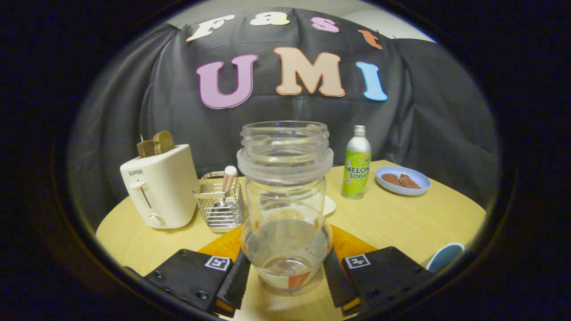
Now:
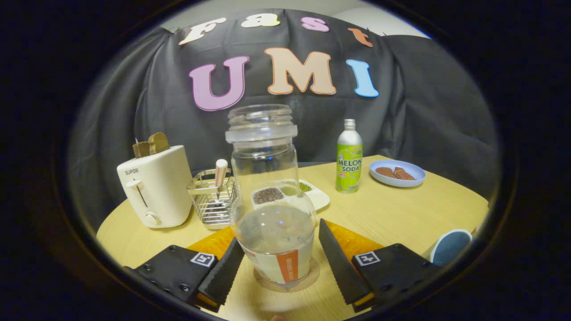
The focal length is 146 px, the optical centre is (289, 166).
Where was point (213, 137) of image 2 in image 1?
[219, 134]
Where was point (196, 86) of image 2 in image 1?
[203, 84]
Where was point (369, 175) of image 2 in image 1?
[374, 181]
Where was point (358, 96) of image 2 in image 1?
[367, 99]
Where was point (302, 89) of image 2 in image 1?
[311, 90]
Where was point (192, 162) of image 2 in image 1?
[197, 159]
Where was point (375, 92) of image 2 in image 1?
[384, 96]
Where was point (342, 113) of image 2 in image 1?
[350, 116]
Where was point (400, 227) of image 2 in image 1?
[401, 235]
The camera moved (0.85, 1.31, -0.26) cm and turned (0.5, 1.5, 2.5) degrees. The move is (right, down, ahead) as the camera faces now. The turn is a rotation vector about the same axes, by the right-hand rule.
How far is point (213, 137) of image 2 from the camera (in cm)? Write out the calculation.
Match in image 1: (219, 134)
Lens distortion: too large to triangulate
Estimated depth ≈ 57.3 cm
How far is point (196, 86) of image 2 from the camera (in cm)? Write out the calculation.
Match in image 1: (203, 84)
Lens distortion: too large to triangulate
Estimated depth ≈ 47.0 cm
